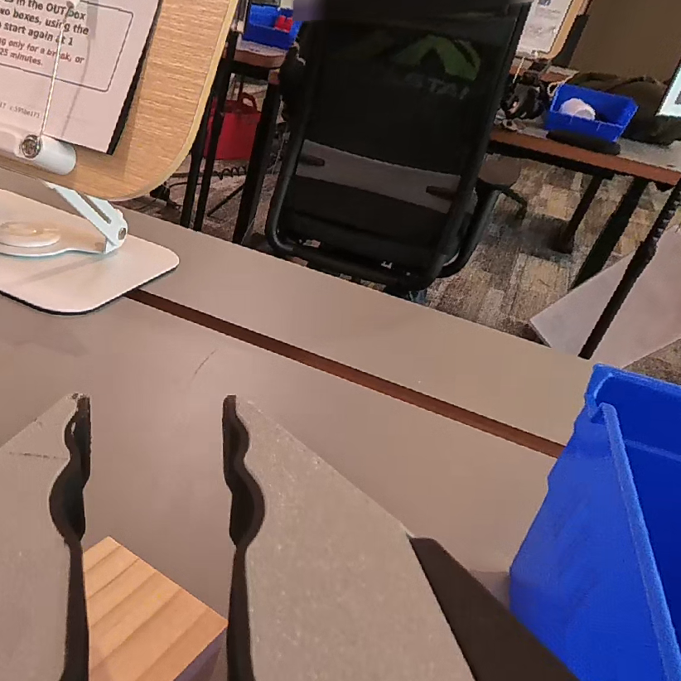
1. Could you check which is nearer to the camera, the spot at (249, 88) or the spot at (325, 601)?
the spot at (325, 601)
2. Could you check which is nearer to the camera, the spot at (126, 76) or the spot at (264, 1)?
the spot at (126, 76)
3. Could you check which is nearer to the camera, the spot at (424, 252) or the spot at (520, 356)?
the spot at (520, 356)
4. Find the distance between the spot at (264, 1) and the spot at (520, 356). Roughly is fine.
6 ft
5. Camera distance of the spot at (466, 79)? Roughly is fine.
6 ft
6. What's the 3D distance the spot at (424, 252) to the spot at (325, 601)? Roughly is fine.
6 ft
